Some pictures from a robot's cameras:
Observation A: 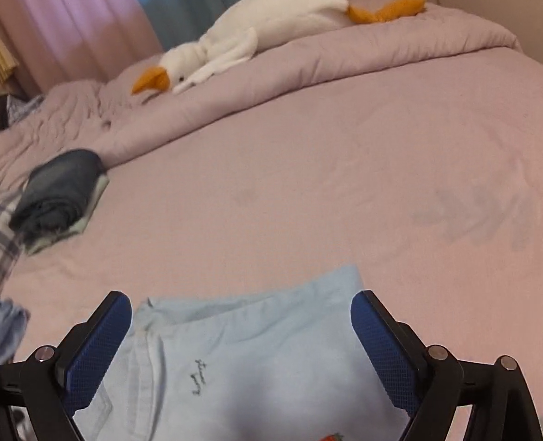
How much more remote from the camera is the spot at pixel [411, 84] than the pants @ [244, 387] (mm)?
approximately 255 millimetres

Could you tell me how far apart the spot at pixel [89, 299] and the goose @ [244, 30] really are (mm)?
approximately 726 millimetres

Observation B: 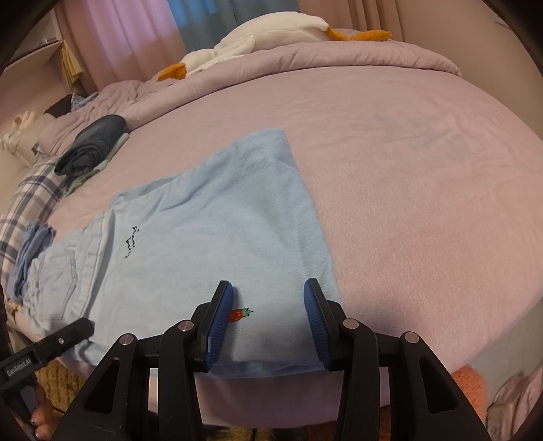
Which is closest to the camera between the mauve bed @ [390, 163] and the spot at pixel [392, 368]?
the spot at pixel [392, 368]

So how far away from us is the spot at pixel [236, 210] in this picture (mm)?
approximately 160 millimetres

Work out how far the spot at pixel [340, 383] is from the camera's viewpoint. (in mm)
approximately 87 millimetres

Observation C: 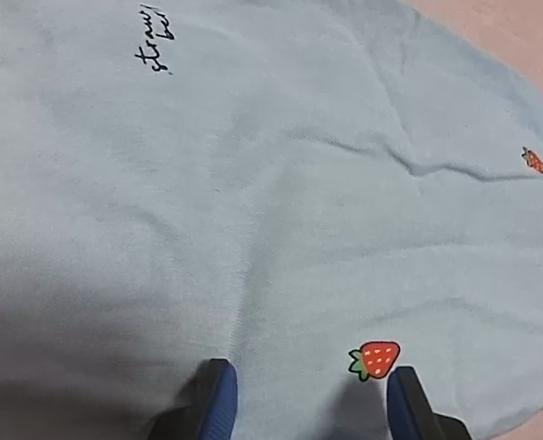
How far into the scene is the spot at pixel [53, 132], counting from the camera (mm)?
approximately 110 millimetres

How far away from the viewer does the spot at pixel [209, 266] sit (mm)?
approximately 114 millimetres

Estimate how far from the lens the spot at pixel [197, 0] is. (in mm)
approximately 156 millimetres

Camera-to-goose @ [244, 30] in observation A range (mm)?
approximately 648 millimetres

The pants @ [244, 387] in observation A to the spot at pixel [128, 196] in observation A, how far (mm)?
approximately 449 millimetres

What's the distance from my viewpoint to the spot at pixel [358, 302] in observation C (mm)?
approximately 130 millimetres

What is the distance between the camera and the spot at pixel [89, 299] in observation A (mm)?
approximately 351 millimetres

